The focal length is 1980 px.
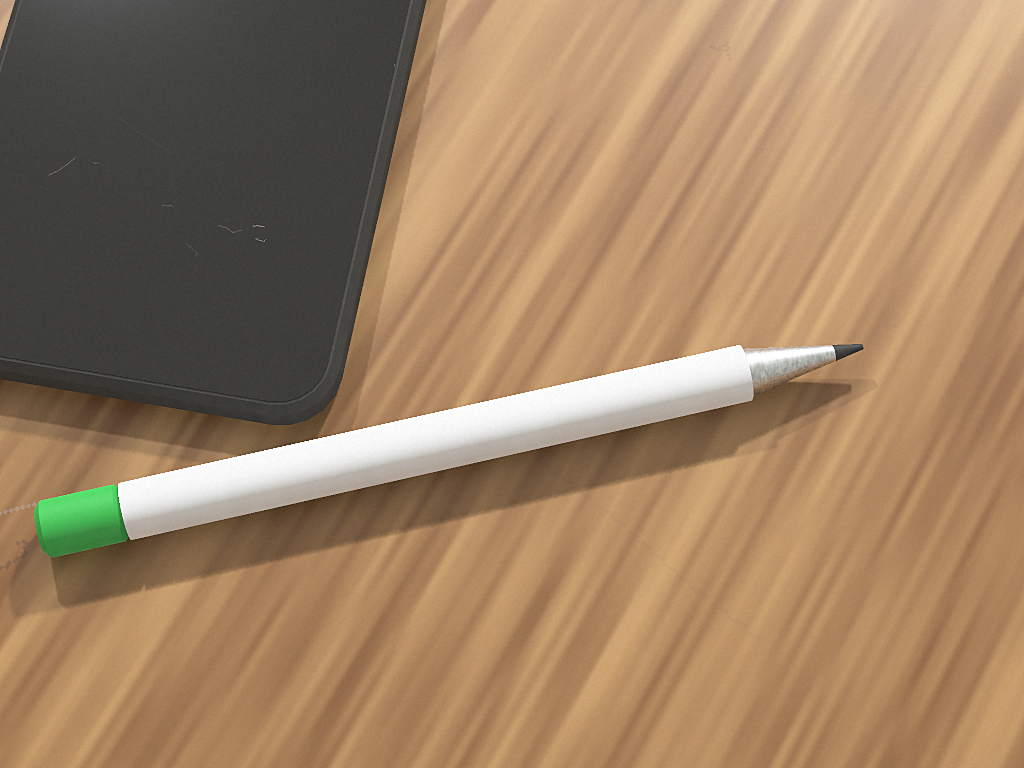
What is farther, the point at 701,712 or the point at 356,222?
the point at 356,222

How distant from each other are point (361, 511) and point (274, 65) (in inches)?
3.40

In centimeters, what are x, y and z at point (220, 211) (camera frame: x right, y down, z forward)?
(-5.3, -3.1, 35.8)

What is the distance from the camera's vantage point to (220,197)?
35.9 centimetres

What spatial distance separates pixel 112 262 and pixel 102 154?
0.022m

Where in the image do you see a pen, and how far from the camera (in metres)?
(419,445), 0.341 metres

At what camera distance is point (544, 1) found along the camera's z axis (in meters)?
0.383

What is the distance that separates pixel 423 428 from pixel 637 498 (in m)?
0.040

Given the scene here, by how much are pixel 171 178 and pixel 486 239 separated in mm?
59

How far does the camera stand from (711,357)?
1.138 feet

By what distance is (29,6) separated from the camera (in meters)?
0.374

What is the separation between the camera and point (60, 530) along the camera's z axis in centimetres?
33.6

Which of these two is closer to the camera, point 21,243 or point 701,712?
point 701,712

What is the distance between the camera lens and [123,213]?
358 millimetres

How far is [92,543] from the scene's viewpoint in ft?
1.110

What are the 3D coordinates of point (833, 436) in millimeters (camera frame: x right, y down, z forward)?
(57, 9, 352)

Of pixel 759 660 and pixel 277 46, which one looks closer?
pixel 759 660

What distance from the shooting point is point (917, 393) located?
13.95 inches
